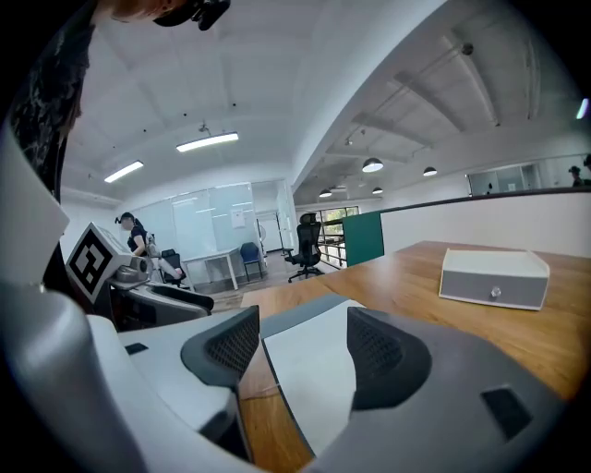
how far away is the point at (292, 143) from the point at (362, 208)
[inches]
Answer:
around 147.0 inches
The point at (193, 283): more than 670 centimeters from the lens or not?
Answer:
no
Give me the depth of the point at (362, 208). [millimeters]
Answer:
around 5324 millimeters
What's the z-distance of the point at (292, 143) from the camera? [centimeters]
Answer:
around 303.7 centimeters
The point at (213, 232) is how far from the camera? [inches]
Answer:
around 129.6 inches
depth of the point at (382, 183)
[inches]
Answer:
around 199.6 inches
